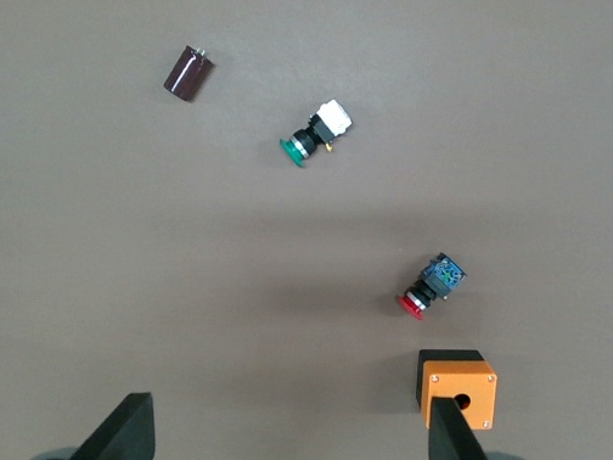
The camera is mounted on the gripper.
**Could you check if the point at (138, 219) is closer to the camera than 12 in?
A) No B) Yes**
A)

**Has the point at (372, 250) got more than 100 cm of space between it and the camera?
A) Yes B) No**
B)

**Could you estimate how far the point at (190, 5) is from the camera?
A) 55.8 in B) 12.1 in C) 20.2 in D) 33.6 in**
C)

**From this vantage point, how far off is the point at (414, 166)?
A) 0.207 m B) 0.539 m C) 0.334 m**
B)

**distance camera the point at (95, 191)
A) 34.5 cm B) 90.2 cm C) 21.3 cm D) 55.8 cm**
D)

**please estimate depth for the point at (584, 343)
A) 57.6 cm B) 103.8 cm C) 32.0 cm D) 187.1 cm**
A)

